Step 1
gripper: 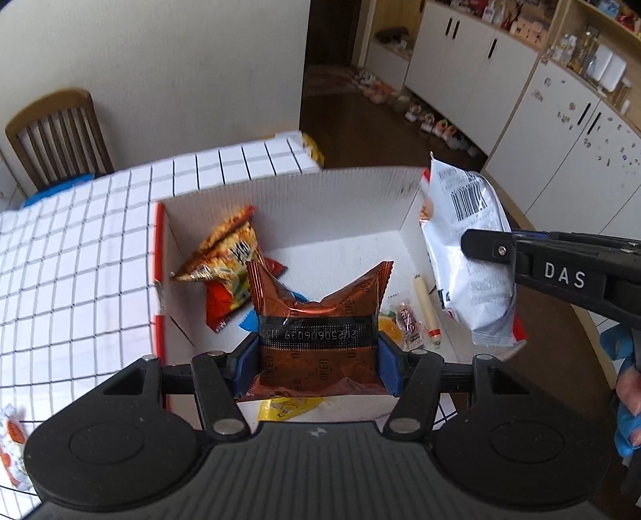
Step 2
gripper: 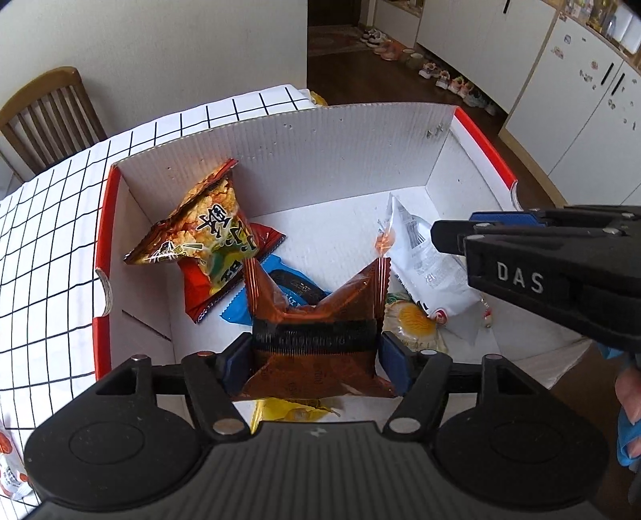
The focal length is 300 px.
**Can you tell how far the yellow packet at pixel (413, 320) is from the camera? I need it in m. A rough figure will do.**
The yellow packet at pixel (413, 320) sits about 0.18 m away.

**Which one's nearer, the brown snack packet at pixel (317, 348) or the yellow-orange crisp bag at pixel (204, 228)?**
The nearer one is the brown snack packet.

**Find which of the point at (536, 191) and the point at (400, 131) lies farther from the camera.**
The point at (536, 191) is further.

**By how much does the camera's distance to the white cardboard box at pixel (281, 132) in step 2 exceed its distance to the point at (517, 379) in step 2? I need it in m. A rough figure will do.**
Roughly 0.11 m farther from the camera.

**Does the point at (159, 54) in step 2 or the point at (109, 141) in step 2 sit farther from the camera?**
The point at (159, 54) in step 2, by depth.

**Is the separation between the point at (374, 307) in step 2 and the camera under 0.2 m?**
yep

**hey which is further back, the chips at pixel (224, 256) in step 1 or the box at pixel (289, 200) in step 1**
The box is farther.

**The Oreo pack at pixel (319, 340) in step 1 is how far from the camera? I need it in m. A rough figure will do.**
Its depth is about 0.11 m.

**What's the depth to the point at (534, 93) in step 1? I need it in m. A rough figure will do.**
Close to 0.99 m.

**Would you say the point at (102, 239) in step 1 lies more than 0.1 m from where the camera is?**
yep

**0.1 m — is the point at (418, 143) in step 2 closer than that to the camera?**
nope

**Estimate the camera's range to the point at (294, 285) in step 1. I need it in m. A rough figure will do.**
0.30 m, roughly.

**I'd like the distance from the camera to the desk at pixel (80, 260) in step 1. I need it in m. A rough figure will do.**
I'd estimate 0.28 m.

